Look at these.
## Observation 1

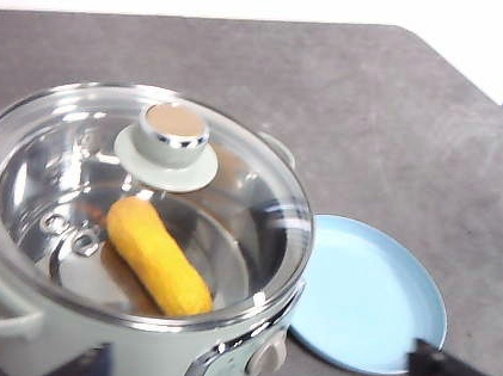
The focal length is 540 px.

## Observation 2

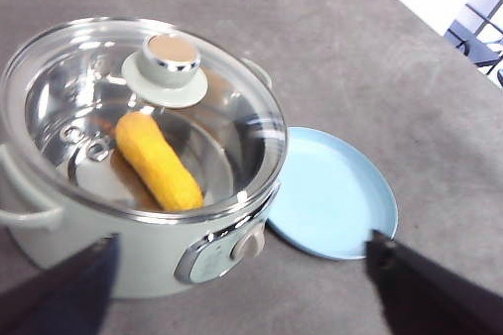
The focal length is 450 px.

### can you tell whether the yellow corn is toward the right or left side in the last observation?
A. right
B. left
B.

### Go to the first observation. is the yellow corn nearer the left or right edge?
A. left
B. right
A.

